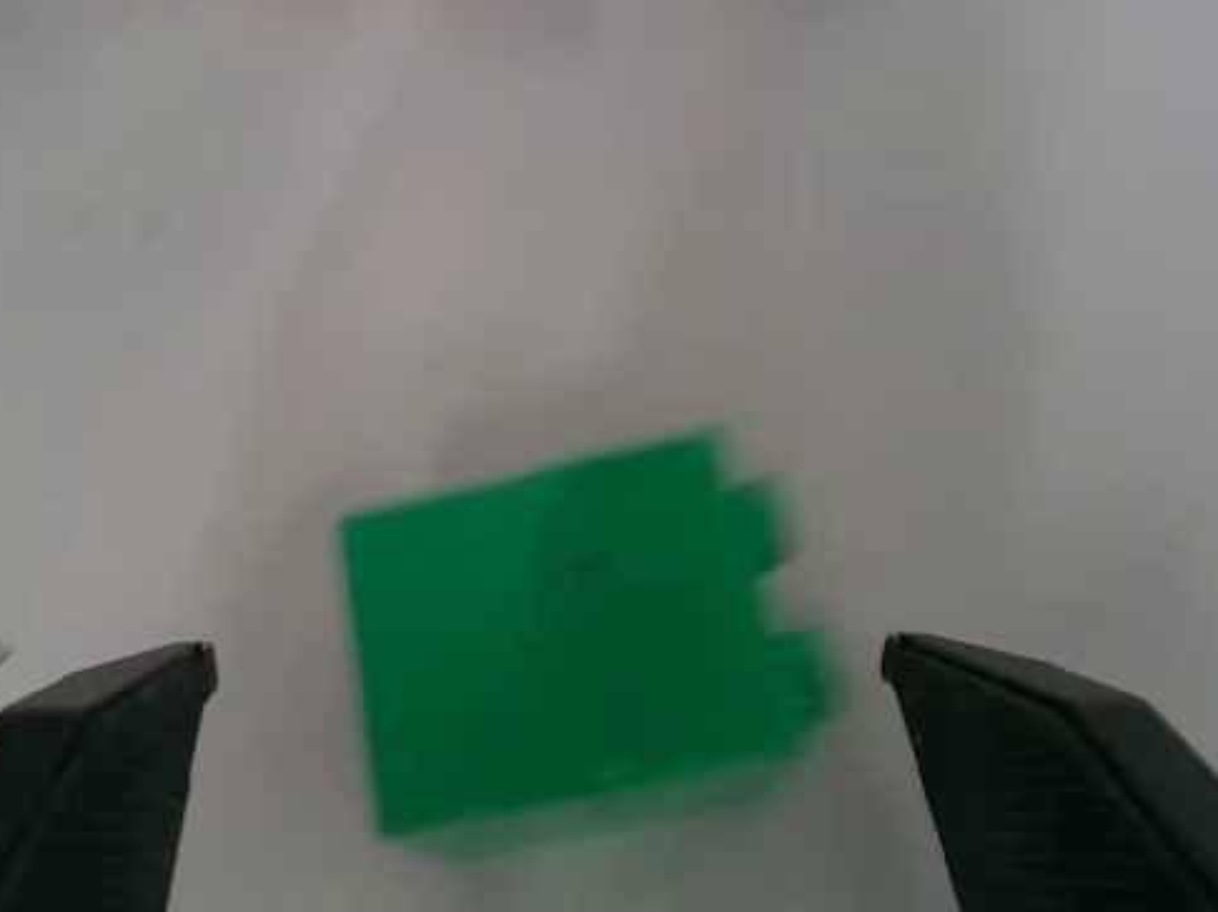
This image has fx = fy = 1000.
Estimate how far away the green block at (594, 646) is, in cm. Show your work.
True size ≈ 3.9 cm
Edges: (362, 702), (764, 606)
Size in the image = √((764 - 362)² + (702 - 606)²) = 413 px
Depth = focal length × true size / size in the image = 1000 × 3.9 / 413 = 9.4 cm
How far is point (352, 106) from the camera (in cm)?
15.5
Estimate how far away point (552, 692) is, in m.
0.093
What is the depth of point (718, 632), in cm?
9.2
